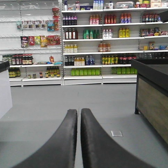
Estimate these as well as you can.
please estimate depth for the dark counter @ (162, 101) 159.8 centimetres
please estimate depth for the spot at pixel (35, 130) 201.3 centimetres
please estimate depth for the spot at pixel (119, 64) 391.4 centimetres
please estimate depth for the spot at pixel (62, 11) 363.0 centimetres
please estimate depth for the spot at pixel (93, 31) 388.5 centimetres
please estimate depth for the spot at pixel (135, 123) 216.9 centimetres
